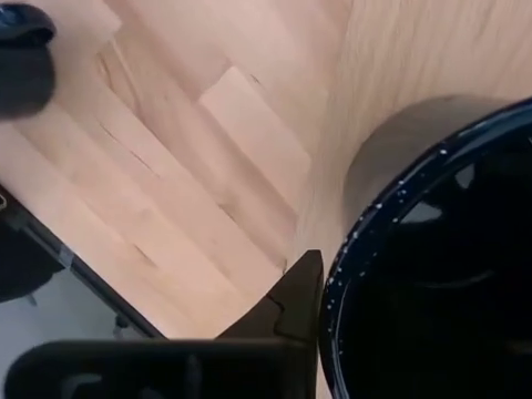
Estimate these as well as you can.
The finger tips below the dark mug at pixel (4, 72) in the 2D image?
Yes
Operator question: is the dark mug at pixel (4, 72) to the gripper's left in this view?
Yes
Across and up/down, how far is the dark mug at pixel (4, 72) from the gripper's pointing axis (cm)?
Left 21.8 cm, then up 5.3 cm
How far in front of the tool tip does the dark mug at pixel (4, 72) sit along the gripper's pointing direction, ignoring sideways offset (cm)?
16.4 cm
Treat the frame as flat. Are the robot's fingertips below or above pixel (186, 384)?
Above
